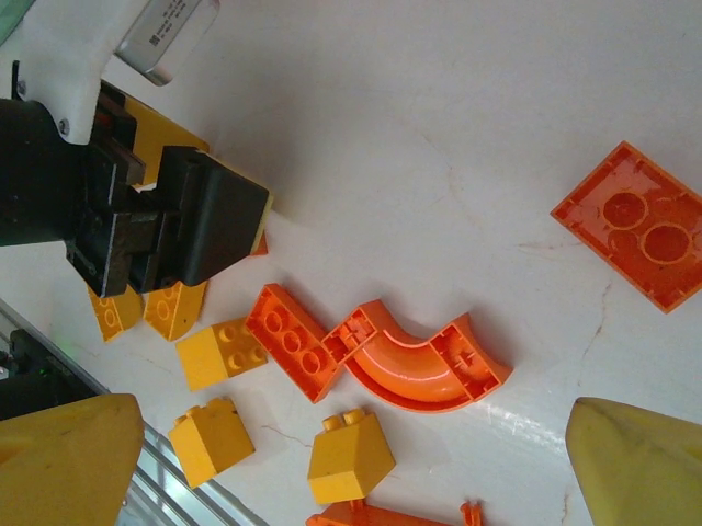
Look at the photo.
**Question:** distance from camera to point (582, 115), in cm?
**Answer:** ~16.2 cm

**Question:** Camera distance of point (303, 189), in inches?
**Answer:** ~9.3 in

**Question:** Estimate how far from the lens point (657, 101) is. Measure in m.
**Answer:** ~0.149 m

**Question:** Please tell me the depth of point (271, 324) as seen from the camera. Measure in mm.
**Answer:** ~245 mm

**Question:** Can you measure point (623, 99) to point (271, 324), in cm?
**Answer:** ~19.4 cm

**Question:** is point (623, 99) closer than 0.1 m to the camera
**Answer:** No

